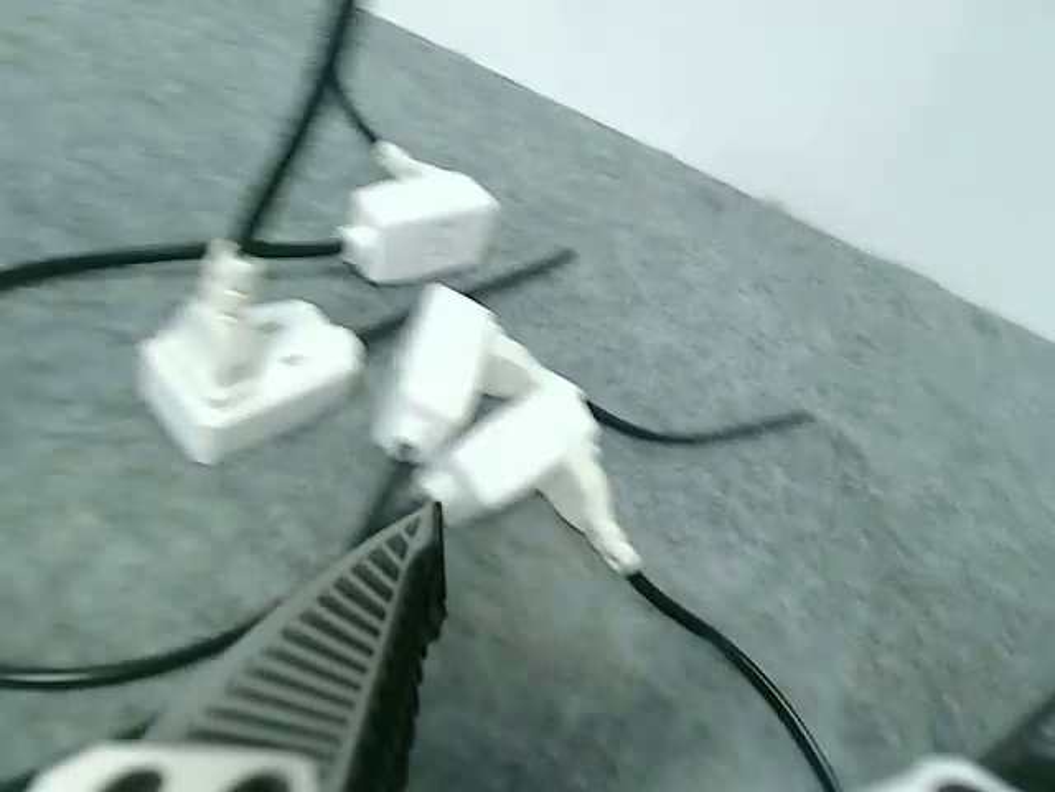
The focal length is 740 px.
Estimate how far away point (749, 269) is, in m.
0.384
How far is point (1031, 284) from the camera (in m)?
0.484
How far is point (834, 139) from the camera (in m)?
0.422
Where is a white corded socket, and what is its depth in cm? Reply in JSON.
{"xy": [236, 372], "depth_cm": 17.7}
